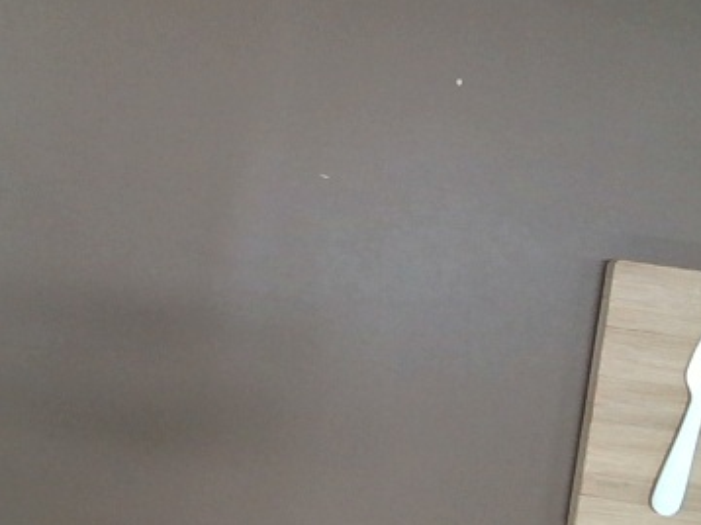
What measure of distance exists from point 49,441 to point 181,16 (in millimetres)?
341

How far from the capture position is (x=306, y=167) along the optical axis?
0.586 m

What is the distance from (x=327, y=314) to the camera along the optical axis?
0.584m

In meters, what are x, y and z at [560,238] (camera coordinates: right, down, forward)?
(0.163, -0.018, 0.600)

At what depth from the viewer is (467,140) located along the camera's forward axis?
59.6 cm

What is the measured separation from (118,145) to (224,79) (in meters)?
0.095

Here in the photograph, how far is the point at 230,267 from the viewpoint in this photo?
580 millimetres

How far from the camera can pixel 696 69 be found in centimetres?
61.2

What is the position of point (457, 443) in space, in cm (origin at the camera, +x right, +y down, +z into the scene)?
(8.3, 14.2, 59.0)

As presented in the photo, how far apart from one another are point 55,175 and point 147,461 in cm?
23.0

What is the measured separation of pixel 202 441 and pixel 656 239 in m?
0.388

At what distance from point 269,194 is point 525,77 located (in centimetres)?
21.9

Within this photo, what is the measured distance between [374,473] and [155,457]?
6.70 inches

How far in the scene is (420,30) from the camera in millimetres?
595

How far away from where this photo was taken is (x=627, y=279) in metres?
0.592

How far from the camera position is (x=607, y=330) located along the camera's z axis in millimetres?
590

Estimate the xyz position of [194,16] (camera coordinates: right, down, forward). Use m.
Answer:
(-0.119, -0.187, 0.582)

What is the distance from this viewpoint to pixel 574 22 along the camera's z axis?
1.985 feet
